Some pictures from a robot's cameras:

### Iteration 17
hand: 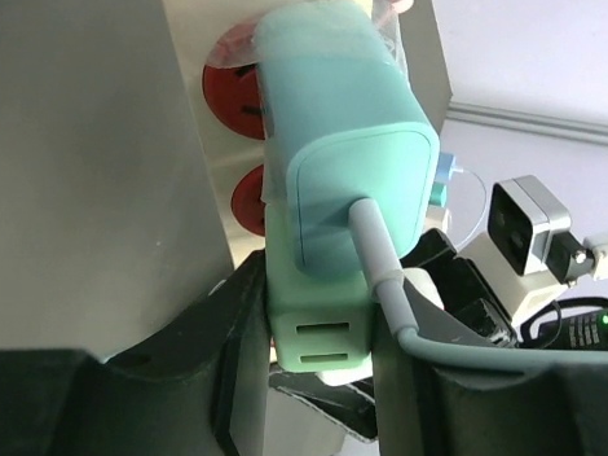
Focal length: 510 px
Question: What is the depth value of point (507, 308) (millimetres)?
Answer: 271 millimetres


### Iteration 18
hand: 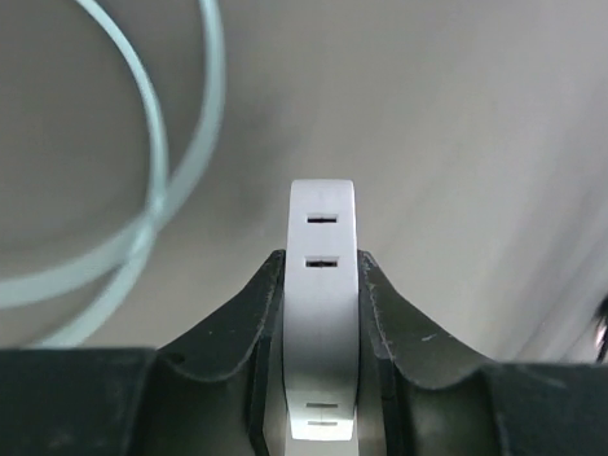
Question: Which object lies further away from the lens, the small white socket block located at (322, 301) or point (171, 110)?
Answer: point (171, 110)

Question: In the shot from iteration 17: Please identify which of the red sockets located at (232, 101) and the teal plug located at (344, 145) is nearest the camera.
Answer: the teal plug


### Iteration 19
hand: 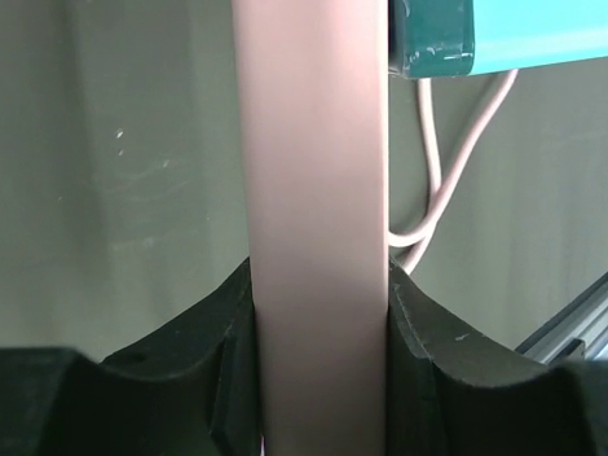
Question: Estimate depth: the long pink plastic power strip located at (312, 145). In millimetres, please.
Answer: 89 millimetres

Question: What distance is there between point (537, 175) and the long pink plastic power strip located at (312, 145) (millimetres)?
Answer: 399 millimetres

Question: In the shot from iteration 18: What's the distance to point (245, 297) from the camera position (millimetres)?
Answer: 108 millimetres

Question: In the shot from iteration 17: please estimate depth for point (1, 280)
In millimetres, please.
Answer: 254 millimetres

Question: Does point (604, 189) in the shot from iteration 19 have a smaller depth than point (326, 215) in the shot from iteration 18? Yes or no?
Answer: no

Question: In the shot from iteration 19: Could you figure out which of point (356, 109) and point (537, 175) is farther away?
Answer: point (537, 175)

